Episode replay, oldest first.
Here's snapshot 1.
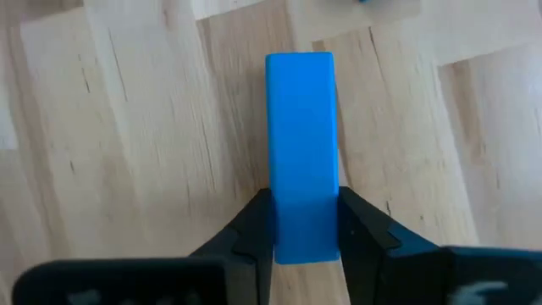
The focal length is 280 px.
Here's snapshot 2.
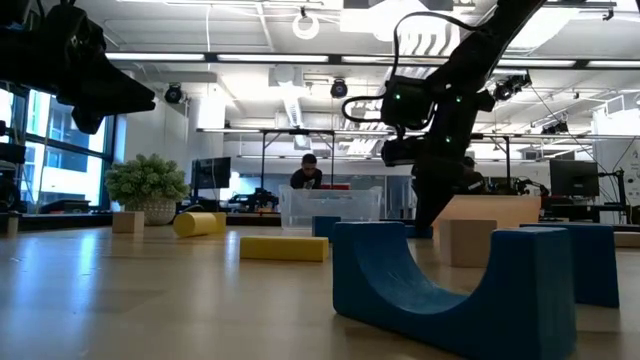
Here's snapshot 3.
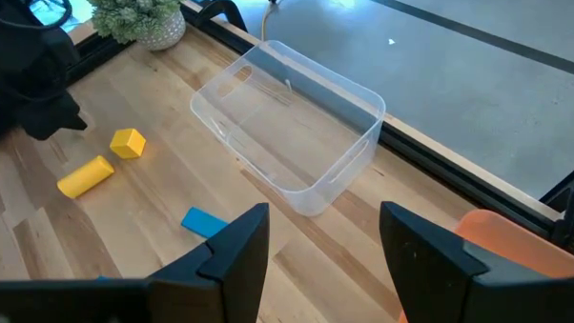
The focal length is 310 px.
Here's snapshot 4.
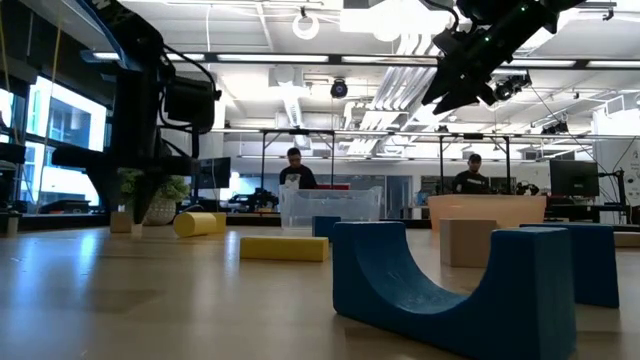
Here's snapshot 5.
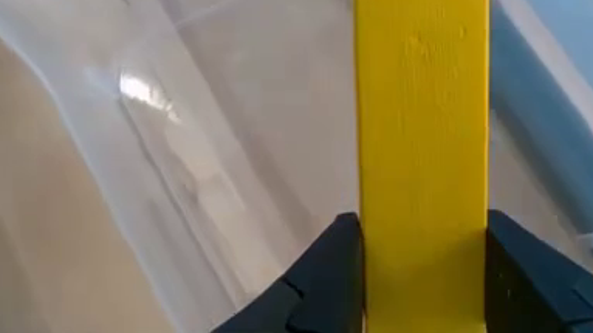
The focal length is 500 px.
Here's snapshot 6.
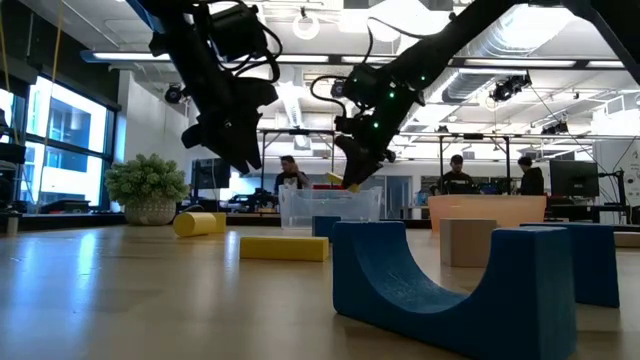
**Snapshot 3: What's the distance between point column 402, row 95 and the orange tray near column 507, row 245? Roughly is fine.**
1.34 metres

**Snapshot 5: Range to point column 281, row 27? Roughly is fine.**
0.21 metres

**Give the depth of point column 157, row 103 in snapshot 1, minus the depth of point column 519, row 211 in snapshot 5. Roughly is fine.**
-0.07 metres

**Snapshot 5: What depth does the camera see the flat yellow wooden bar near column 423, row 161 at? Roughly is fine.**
0.09 metres

